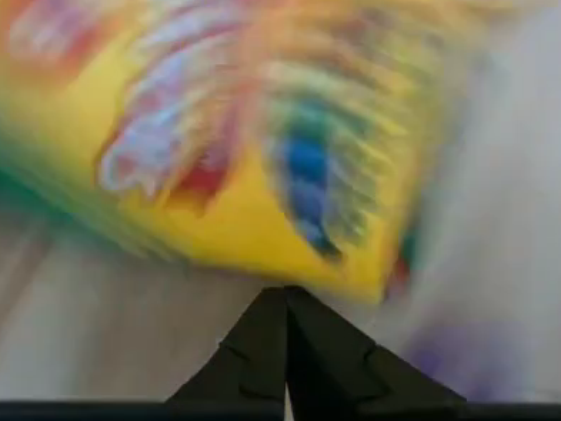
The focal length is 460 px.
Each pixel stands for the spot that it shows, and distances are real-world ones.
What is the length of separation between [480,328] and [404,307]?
0.095ft

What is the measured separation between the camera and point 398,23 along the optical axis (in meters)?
0.114

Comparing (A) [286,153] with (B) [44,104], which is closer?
(B) [44,104]

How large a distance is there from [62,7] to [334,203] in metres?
0.070

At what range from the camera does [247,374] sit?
64 millimetres

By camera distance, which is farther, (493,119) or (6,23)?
(493,119)

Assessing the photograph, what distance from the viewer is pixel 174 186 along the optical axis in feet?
0.311

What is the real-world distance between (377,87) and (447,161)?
0.030 meters

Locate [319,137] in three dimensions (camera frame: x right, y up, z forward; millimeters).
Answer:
(9, 17, 108)

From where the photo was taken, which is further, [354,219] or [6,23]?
[354,219]

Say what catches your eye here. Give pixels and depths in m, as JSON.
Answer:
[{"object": "crayon box", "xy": [353, 279], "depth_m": 0.115}]

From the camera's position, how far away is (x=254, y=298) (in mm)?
97

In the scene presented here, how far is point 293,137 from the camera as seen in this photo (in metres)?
0.105

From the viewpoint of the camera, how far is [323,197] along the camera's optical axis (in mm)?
109

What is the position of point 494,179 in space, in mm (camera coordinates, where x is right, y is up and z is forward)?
(60, 9, 135)

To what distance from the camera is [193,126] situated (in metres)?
0.095

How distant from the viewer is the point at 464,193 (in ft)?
0.432

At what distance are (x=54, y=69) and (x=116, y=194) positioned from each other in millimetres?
26
